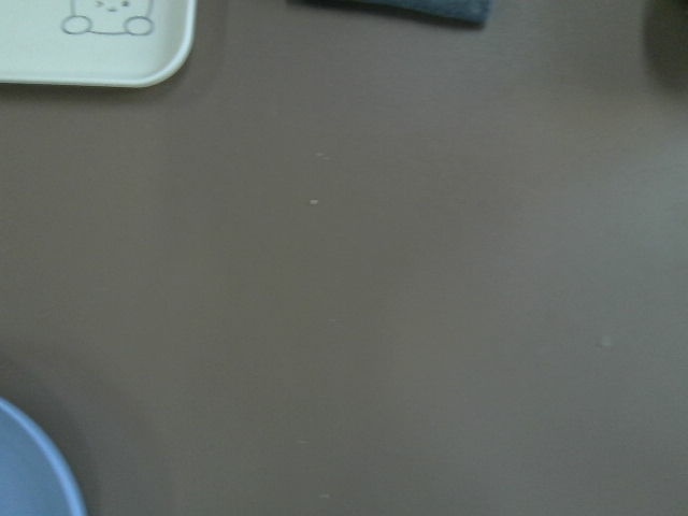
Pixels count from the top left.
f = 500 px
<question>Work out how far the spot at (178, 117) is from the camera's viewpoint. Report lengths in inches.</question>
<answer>12.0 in.</answer>
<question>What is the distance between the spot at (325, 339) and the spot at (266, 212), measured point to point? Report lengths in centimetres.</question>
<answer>8.4 cm.</answer>
